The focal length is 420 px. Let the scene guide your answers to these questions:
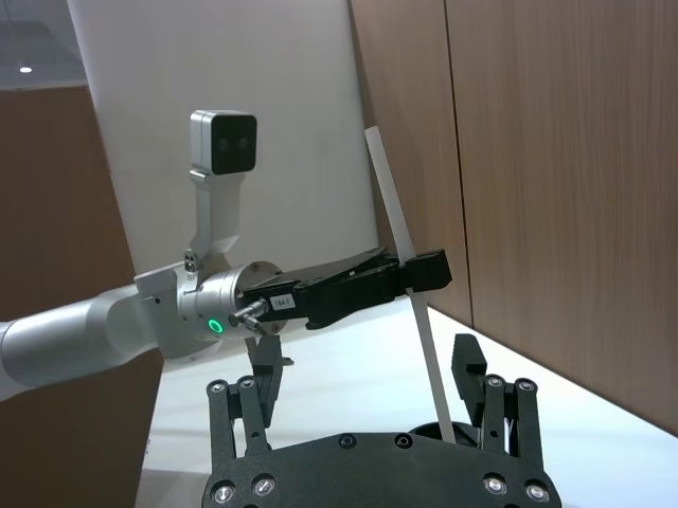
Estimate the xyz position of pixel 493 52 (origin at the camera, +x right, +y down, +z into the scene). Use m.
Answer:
(0.195, -0.259, 0.529)

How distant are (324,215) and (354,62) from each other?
351mm

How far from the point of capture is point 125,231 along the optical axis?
33.45 inches

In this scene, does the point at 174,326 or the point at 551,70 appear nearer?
the point at 174,326

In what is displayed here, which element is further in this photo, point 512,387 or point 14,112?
point 14,112

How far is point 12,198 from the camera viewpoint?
2.521 ft

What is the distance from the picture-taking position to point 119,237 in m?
0.848

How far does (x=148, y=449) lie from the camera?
509 mm

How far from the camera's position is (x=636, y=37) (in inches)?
14.12

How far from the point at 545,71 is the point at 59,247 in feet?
2.884

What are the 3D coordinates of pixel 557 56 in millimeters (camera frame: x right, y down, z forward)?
(230, -210, 437)

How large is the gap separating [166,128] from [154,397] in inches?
23.30

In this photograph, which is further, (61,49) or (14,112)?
(61,49)

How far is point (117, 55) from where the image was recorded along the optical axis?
77.8 cm

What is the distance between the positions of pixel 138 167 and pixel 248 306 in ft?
2.228

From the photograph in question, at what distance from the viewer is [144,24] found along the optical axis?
0.783 meters

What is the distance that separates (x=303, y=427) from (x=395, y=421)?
114 millimetres

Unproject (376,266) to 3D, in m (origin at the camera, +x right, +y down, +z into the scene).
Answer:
(0.022, 0.007, 0.254)

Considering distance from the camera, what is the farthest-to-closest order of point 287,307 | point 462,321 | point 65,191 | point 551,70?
point 65,191, point 462,321, point 551,70, point 287,307

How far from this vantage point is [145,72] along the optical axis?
0.801 meters

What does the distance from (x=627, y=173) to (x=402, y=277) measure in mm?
301

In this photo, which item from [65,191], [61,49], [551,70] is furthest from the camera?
[61,49]

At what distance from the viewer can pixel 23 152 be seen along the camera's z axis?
2.495 feet
